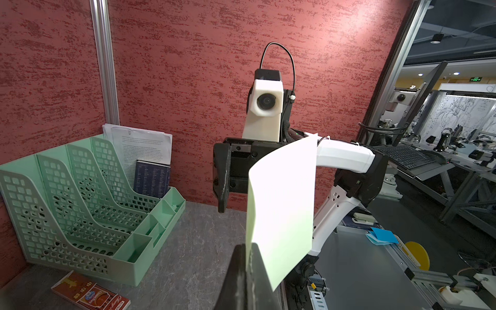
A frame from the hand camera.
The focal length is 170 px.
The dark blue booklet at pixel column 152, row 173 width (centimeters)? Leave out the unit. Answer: 13.2
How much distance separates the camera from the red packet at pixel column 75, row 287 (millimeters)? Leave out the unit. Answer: 440
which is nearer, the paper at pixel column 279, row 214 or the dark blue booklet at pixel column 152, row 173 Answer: paper
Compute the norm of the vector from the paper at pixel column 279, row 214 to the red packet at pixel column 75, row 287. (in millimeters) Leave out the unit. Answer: 624
